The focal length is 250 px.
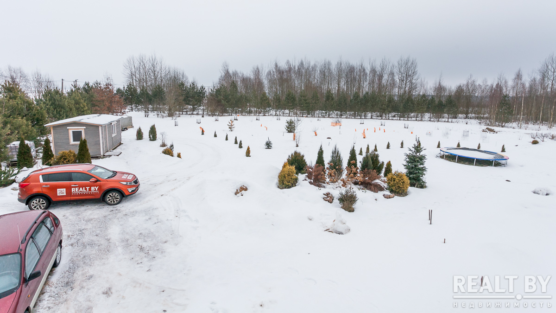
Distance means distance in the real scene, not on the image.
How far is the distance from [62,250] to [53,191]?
3.23 metres

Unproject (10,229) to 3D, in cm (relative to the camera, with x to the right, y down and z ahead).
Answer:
(-491, 133, 452)

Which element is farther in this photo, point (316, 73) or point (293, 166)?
point (316, 73)

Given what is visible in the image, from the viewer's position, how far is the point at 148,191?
405 inches

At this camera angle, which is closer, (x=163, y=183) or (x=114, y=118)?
(x=163, y=183)

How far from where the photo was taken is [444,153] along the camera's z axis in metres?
17.9

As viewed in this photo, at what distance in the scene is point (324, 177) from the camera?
10562mm

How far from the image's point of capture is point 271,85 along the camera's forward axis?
5953 cm

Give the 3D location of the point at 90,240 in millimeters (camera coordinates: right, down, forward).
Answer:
(-4969, 2236, 6539)

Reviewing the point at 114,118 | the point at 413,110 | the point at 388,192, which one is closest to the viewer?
the point at 388,192

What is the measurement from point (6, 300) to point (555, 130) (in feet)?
155

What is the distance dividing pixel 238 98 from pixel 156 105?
1475 centimetres

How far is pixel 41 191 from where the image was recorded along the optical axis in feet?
26.4

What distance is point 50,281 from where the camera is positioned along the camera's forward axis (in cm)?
499

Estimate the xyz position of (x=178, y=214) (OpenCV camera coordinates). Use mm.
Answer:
(-3296, 1936, 8180)

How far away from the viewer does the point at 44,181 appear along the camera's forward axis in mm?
8070

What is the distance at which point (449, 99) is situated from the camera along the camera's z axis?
43.2m

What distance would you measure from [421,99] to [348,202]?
4329cm

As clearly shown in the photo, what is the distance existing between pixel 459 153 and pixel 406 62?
4525 centimetres

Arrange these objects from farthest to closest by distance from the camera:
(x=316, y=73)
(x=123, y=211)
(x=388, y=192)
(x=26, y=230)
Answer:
(x=316, y=73), (x=388, y=192), (x=123, y=211), (x=26, y=230)

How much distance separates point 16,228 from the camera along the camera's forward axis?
179 inches

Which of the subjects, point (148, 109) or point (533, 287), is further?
point (148, 109)

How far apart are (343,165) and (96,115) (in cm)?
1843
